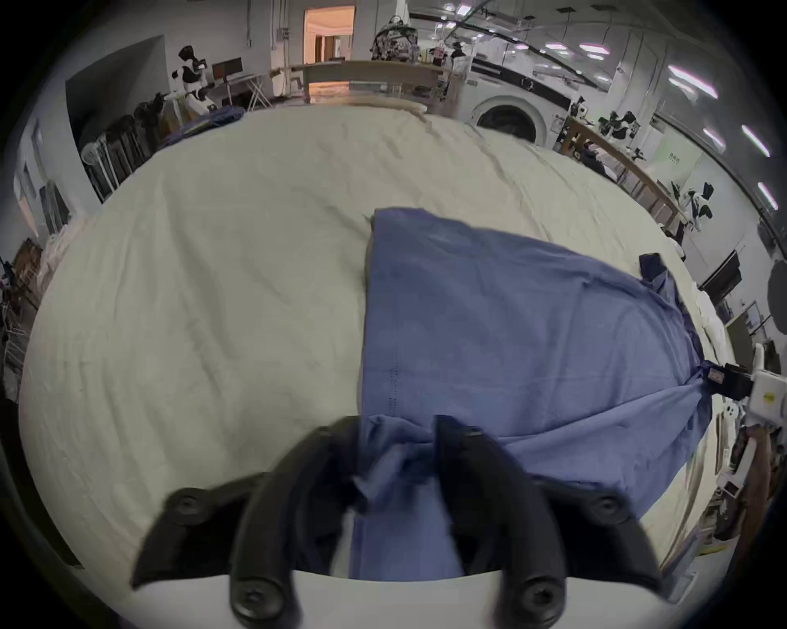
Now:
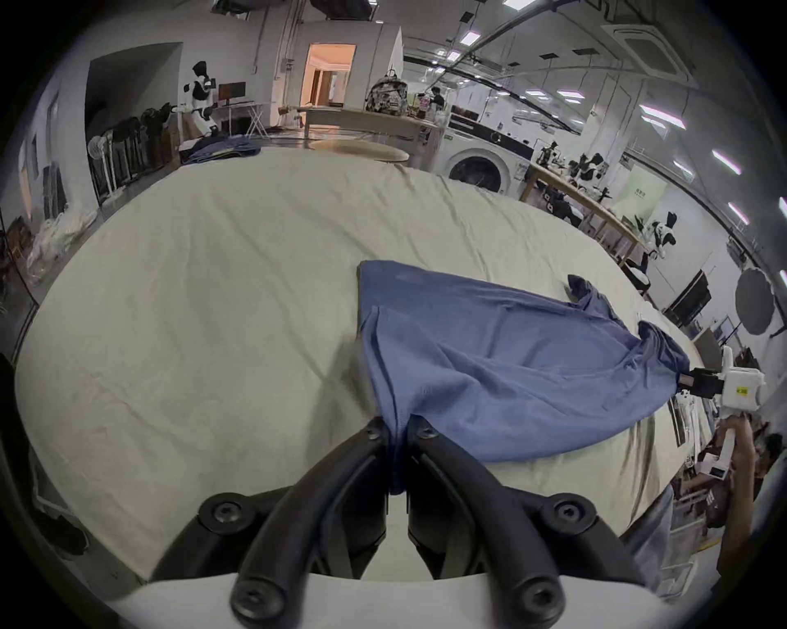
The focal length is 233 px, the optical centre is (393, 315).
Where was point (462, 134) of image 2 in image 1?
[487, 79]
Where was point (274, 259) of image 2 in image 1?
[214, 271]
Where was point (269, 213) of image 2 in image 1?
[225, 191]
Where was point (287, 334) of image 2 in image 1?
[226, 428]
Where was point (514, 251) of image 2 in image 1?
[583, 225]
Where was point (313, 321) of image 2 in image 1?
[264, 402]
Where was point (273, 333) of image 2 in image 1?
[206, 424]
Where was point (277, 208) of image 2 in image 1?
[238, 182]
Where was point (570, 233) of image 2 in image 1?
[624, 199]
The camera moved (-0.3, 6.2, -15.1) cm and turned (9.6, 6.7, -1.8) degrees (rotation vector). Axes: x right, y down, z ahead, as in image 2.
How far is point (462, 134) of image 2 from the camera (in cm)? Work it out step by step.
Match in image 1: (487, 79)
Lens distortion: too large to triangulate
Depth by eye ≈ 104.7 cm
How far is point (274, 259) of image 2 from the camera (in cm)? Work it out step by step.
Match in image 1: (214, 271)
Lens distortion: too large to triangulate
Depth by eye ≈ 29.7 cm
